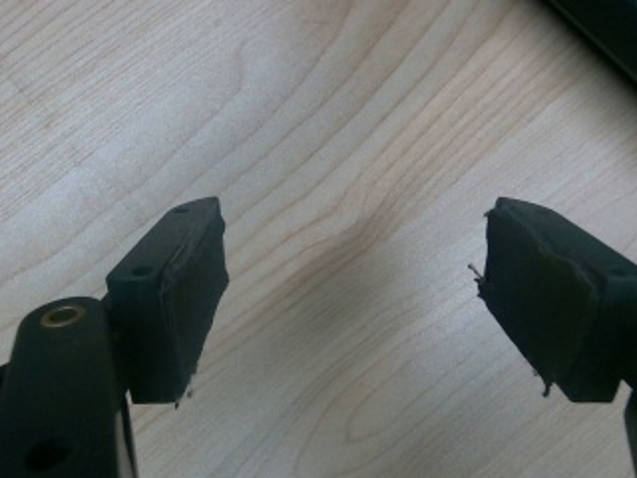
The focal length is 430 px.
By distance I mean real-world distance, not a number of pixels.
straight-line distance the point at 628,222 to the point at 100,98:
19.2 centimetres
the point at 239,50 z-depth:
15.3 centimetres
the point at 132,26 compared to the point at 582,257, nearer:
the point at 582,257
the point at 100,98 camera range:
15.2 centimetres
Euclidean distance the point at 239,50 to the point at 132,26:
3.9 centimetres
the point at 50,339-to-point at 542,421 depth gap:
8.0 centimetres
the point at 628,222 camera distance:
15.1 centimetres
